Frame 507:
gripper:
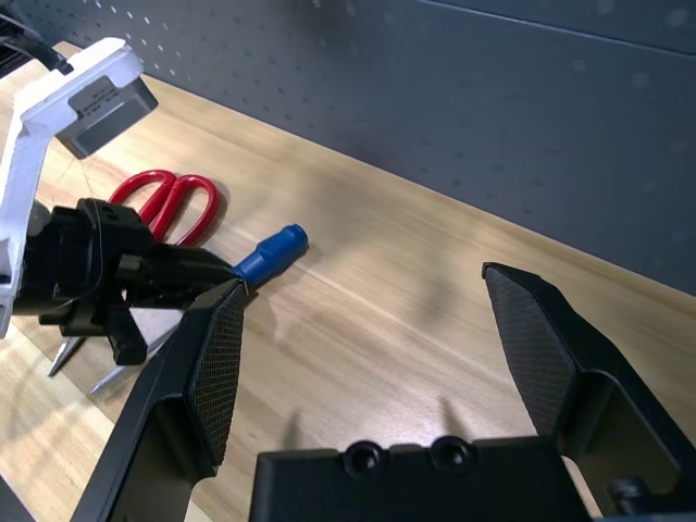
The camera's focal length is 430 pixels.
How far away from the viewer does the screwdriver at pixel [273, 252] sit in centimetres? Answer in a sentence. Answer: The distance between the lens and the screwdriver at pixel [273, 252] is 28.7cm.
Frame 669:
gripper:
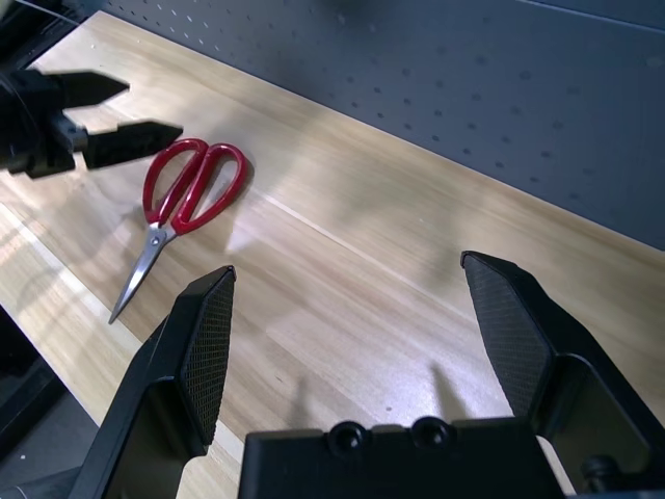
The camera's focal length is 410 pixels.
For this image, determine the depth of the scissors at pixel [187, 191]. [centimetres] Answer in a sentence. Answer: Along the camera's viewing axis, the scissors at pixel [187, 191] are 33.9cm out.
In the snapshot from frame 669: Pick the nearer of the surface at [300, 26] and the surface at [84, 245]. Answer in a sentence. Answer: Comparing the surface at [300, 26] and the surface at [84, 245], the smaller distance from the camera belongs to the surface at [300, 26].
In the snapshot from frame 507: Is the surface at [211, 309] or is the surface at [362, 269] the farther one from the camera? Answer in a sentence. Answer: Of the pair the surface at [211, 309] and the surface at [362, 269], the one farther out is the surface at [362, 269].
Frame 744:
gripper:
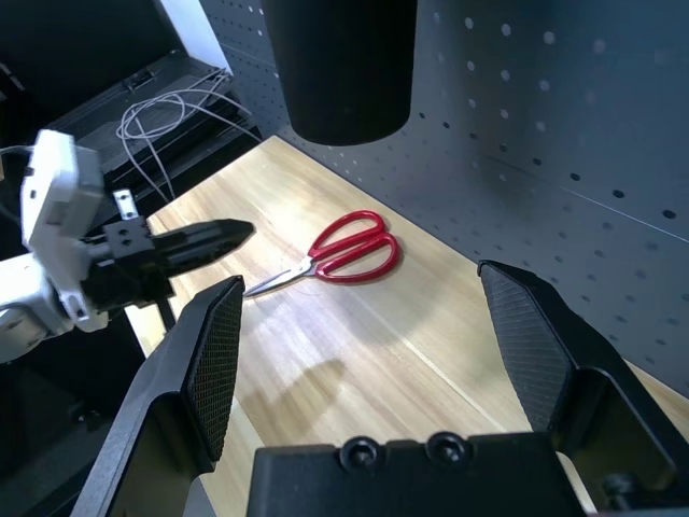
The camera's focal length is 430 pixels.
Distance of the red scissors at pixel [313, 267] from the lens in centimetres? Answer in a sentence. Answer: The camera is separated from the red scissors at pixel [313, 267] by 42.4cm.
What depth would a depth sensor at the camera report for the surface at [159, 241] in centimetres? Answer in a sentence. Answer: In this image, the depth of the surface at [159, 241] is roughly 29.8cm.
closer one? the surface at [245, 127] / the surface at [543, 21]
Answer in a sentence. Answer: Of the surface at [245, 127] and the surface at [543, 21], the camera is closer to the surface at [543, 21].
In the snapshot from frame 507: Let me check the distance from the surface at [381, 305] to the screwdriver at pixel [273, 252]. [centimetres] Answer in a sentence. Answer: The screwdriver at pixel [273, 252] lies at a distance from the surface at [381, 305] of about 8.0cm.
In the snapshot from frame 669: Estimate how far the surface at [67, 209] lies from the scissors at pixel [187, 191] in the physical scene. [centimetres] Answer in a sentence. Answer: The vector from the scissors at pixel [187, 191] to the surface at [67, 209] has a length of 11.3cm.
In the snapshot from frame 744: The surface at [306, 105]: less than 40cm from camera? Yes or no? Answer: yes
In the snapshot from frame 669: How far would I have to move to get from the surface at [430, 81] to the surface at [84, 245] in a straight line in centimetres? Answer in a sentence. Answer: The distance of the surface at [430, 81] from the surface at [84, 245] is about 29.6cm.
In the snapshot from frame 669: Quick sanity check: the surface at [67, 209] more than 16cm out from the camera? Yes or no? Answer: yes
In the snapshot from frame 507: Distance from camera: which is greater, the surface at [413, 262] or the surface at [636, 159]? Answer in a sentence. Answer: Of the surface at [413, 262] and the surface at [636, 159], the more distant from the viewpoint is the surface at [413, 262].
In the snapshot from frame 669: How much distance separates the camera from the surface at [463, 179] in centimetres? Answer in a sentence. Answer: Looking through the camera, the surface at [463, 179] is about 30.7cm away.
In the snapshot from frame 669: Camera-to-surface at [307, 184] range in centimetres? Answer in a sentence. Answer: The surface at [307, 184] has a depth from the camera of 32.5cm.
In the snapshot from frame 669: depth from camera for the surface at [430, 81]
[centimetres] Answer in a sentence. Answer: The surface at [430, 81] is at a depth of 26.9cm.
